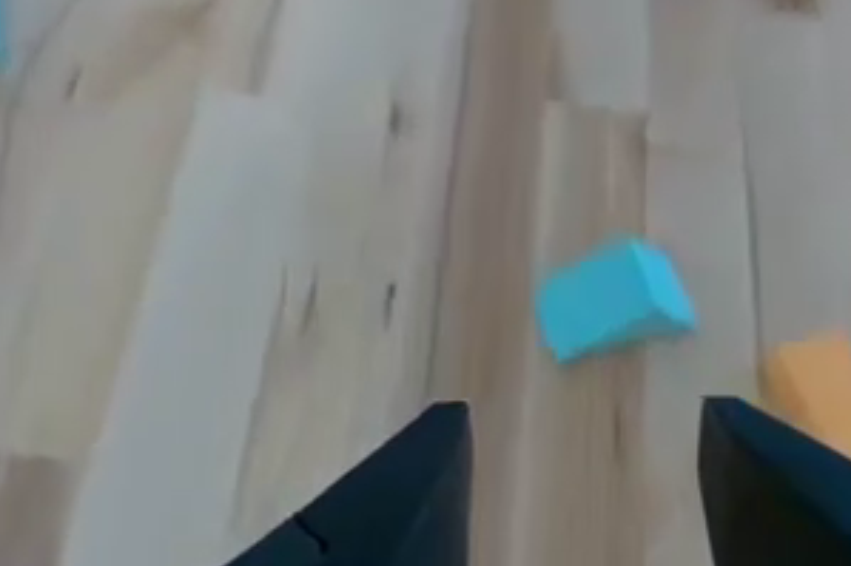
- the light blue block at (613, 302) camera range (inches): 13
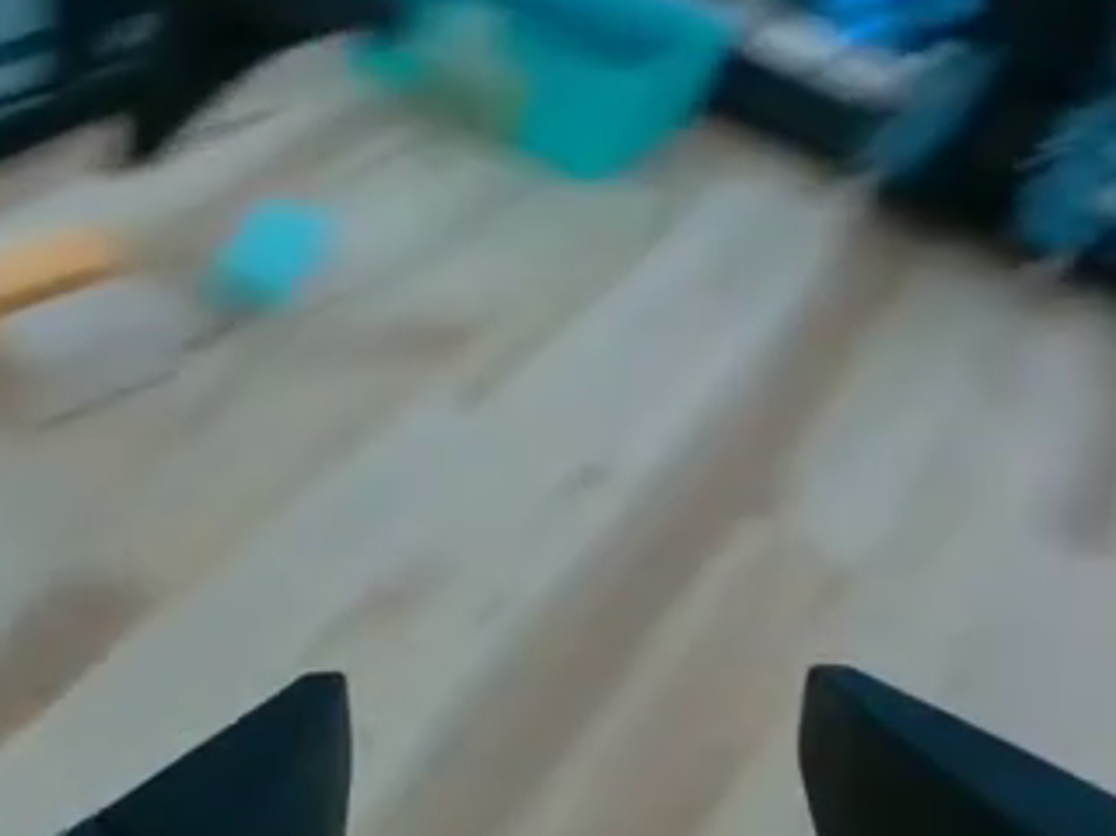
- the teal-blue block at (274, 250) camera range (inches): 19
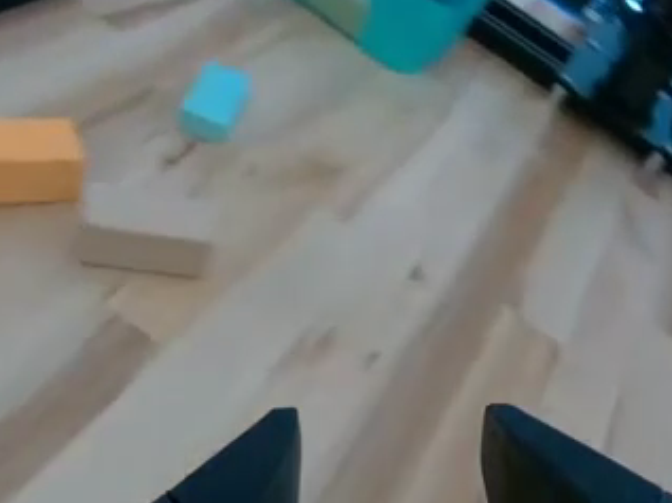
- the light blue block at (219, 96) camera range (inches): 17
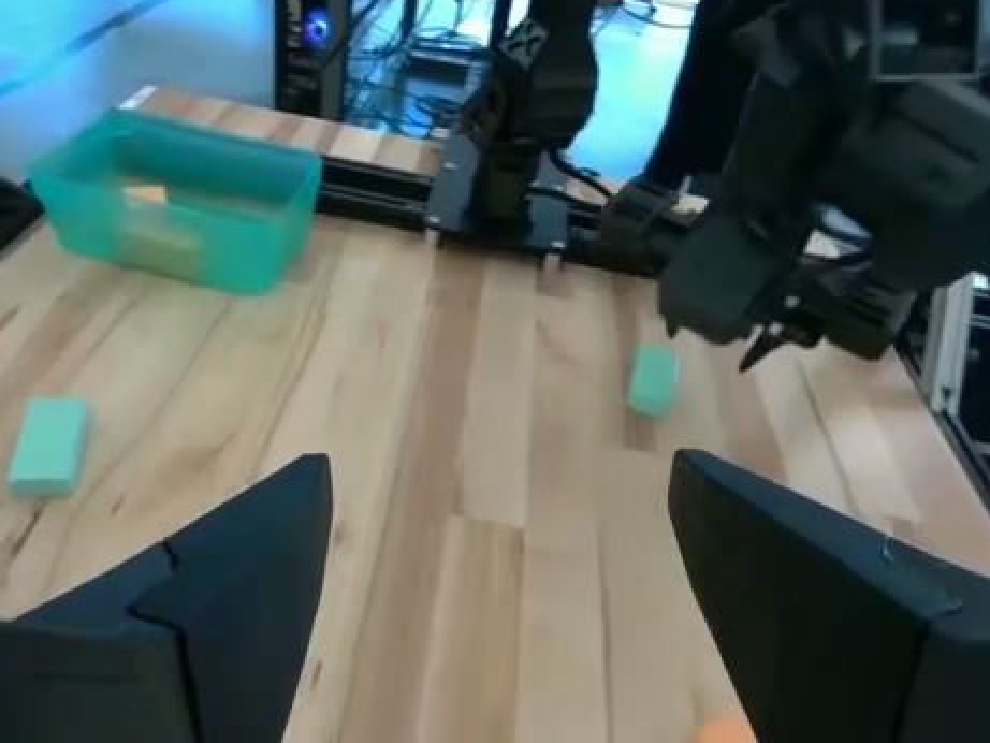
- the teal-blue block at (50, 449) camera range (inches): 15
